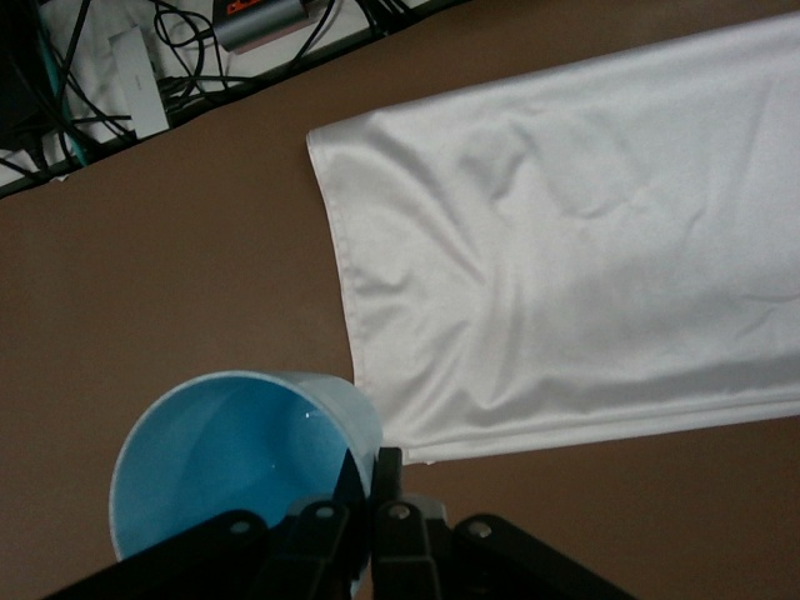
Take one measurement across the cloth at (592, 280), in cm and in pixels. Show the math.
True size ≈ 35.0 cm
Endpoints: (551, 70), (624, 436)
Apparent size = √((624 - 551)² + (436 - 70)²) = 373 px
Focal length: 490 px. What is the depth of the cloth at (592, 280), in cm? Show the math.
Distance from the camera = focal length × true size / apparent size = 490 × 35.0 / 373 = 46.0 cm
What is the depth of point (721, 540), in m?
0.437
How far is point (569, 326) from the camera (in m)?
0.454
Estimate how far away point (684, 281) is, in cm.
44.0
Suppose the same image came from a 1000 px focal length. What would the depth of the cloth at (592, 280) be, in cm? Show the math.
Distance from the camera = focal length × true size / apparent size = 1000 × 35.0 / 373 = 93.8 cm
